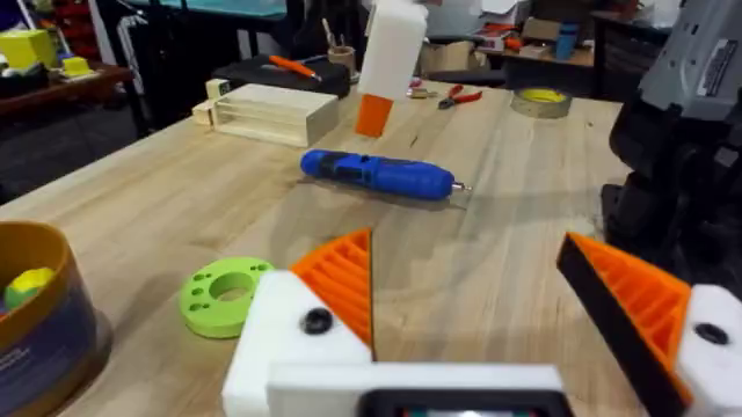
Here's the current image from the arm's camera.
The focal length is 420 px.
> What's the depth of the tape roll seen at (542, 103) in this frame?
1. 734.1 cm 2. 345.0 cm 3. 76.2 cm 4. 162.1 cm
3
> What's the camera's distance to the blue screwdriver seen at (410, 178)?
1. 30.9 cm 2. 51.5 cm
2
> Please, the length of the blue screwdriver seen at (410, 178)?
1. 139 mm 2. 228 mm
2
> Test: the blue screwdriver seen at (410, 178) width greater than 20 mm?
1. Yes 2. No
1
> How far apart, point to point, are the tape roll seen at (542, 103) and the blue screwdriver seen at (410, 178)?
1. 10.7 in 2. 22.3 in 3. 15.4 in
3
